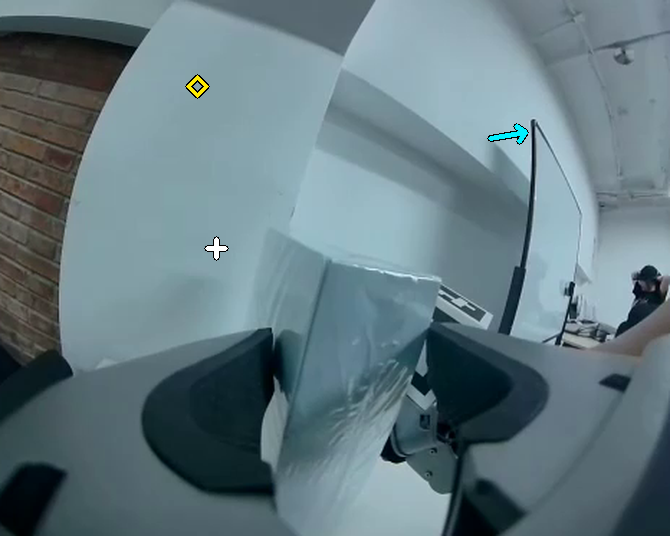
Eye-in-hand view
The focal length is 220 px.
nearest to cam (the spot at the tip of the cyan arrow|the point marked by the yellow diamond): the point marked by the yellow diamond
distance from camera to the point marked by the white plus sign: 34.7 centimeters
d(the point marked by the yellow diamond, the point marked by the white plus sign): 29.2 centimeters
